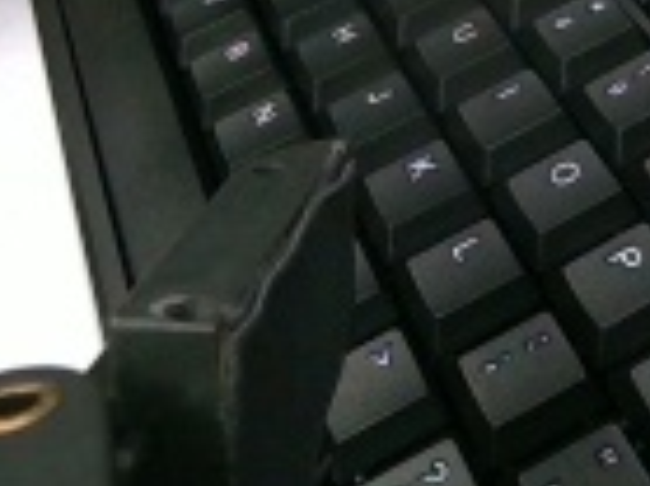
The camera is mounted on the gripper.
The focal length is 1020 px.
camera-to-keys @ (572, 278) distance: 14 cm
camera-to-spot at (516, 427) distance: 13 cm
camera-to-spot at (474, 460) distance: 14 cm
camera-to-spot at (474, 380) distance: 14 cm
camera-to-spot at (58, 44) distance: 22 cm
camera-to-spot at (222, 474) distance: 7 cm
